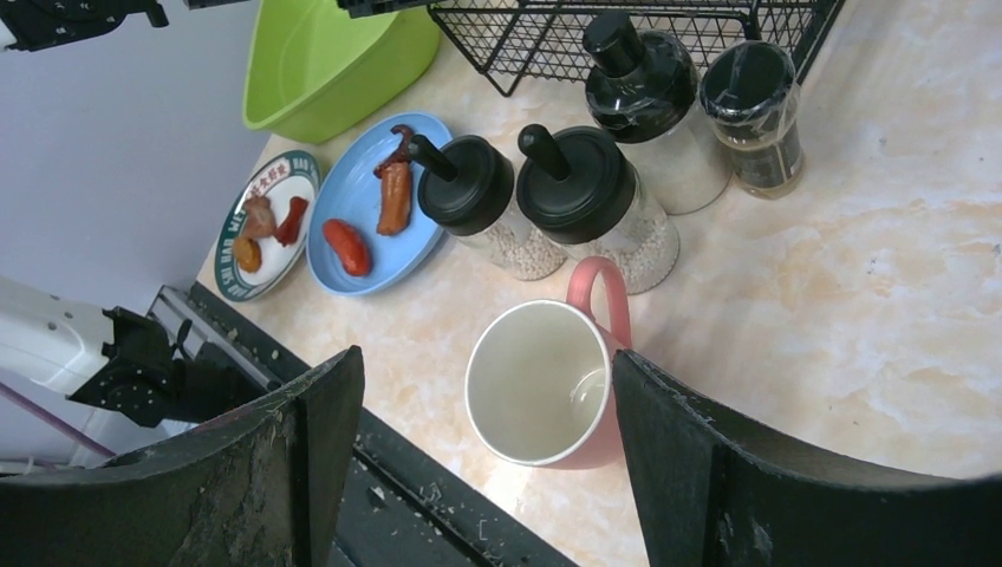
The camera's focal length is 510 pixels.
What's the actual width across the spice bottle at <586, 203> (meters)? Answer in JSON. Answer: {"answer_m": 0.057}
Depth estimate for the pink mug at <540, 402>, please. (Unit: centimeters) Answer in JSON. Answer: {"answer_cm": 30.7}
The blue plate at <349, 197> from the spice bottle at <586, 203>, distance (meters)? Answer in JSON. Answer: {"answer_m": 0.369}
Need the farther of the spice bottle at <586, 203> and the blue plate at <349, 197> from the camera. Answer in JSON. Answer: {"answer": "blue plate"}
